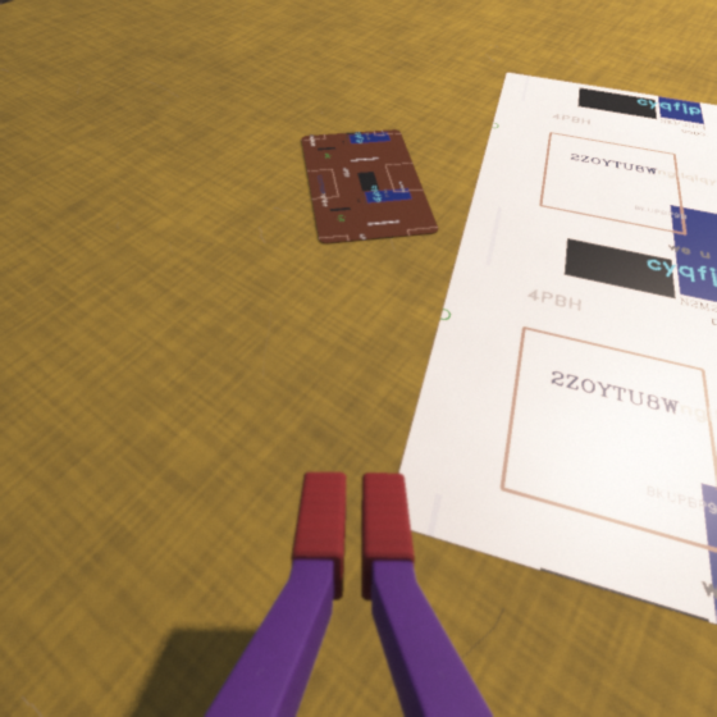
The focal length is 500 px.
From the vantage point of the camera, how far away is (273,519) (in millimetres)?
146

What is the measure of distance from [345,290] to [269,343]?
3.9 cm

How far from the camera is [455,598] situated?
134 mm

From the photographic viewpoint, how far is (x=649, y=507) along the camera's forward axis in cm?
15.0

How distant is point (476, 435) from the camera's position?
0.16m

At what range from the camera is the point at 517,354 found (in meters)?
0.18

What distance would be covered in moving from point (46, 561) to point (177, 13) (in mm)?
379

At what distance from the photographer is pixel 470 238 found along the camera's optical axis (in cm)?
22.0

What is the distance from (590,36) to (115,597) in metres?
0.43

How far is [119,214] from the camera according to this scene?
22.5 cm

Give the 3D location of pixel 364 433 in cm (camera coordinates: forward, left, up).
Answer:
(16.3, -0.2, -2.5)

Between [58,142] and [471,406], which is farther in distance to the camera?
[58,142]

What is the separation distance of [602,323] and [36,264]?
23.0cm

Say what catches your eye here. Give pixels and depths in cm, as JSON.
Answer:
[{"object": "card", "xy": [365, 187], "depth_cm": 24.0}]

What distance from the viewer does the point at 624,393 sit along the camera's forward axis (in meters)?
0.17

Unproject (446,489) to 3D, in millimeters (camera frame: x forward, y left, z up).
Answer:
(152, -27, -40)

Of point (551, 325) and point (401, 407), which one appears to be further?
point (551, 325)

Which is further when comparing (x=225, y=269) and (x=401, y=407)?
(x=225, y=269)
